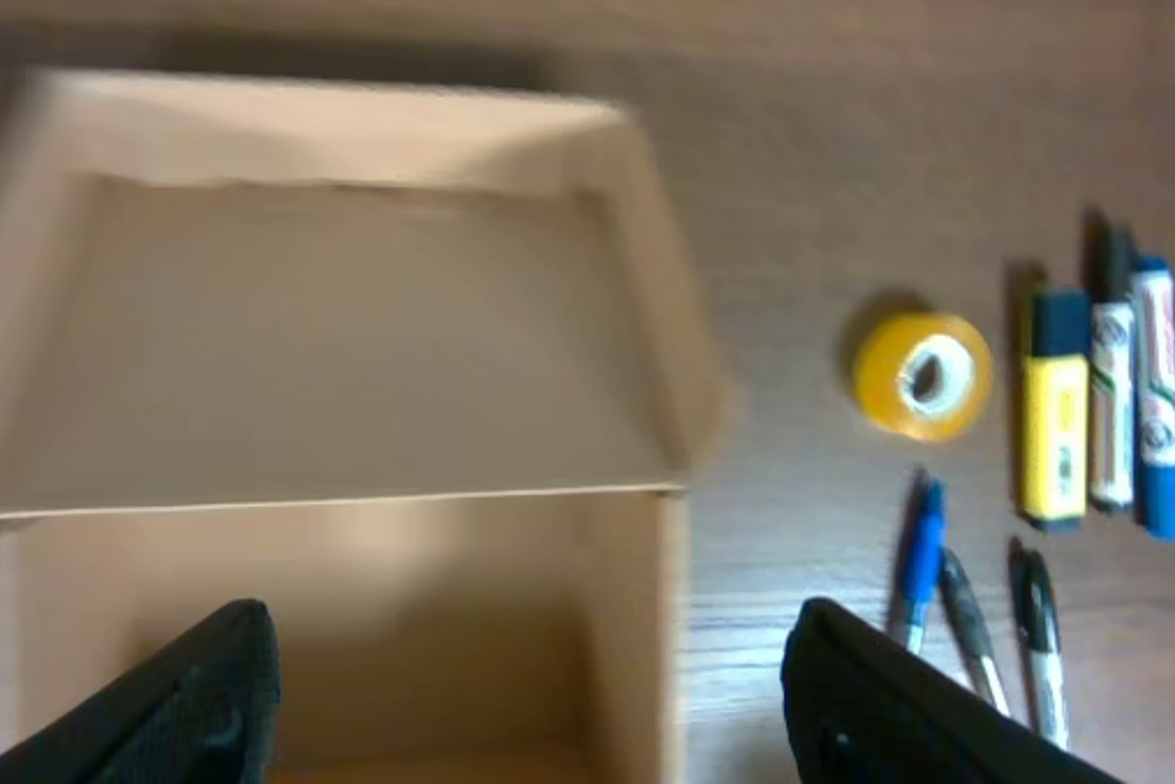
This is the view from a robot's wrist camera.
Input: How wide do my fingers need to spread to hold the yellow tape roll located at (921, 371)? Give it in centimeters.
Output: 6.1
